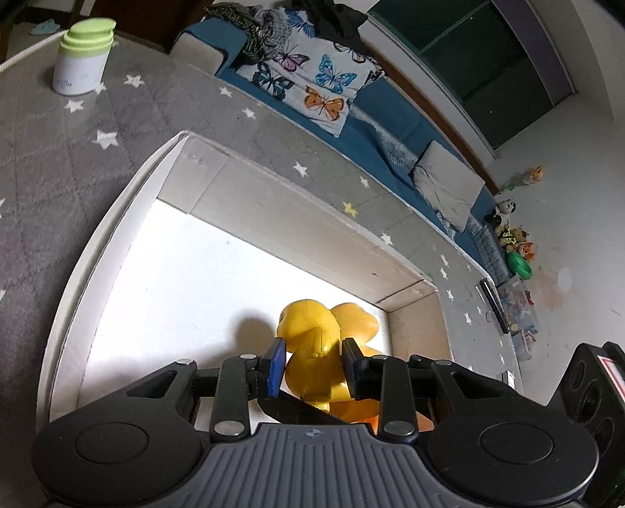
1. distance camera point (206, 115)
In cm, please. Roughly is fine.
29 centimeters
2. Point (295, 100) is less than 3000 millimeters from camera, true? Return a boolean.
True
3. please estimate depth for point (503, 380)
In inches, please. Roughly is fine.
20 inches
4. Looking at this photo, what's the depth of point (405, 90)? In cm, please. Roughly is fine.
176 centimeters
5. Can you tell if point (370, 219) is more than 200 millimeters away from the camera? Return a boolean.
True
